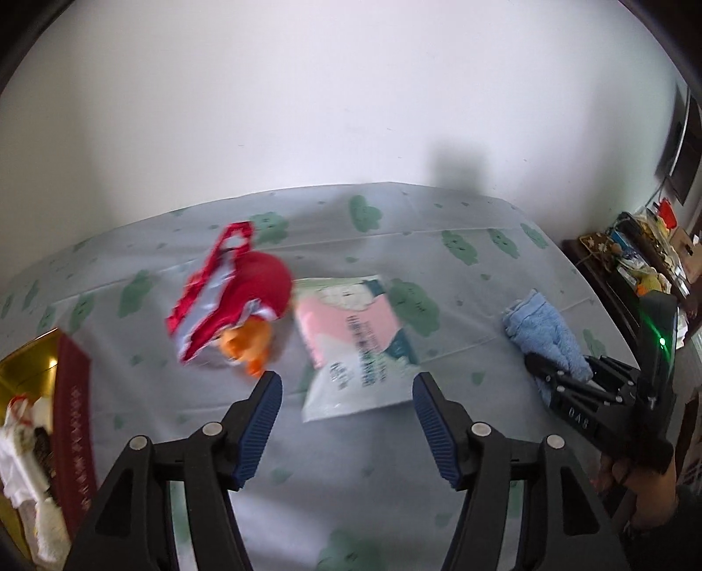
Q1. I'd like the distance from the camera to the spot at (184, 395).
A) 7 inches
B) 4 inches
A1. A

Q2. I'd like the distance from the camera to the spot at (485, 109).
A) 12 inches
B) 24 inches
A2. A

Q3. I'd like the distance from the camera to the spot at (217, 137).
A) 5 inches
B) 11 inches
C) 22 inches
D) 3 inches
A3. B

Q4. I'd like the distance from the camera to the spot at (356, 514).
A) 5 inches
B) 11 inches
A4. A

